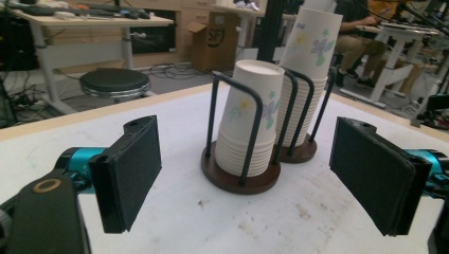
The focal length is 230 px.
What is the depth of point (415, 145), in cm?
44.0
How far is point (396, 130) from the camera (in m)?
0.491
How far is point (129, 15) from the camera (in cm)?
137.8
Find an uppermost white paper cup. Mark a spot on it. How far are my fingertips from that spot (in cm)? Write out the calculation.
Where the fingertips would meet: pixel (245, 139), depth ≈ 11.2 cm
Uppermost white paper cup: pixel (306, 58), depth ≈ 28.7 cm
Forward = object depth − fingertip depth = 28.7 − 11.2 = 17.5 cm
Right of the fingertips ≈ 9.3 cm
Down from the fingertips ≈ -9.1 cm
Total distance = √(forward² + right² + down²) = √(17.5² + 9.3² + (-9.1)²) = 21.8 cm
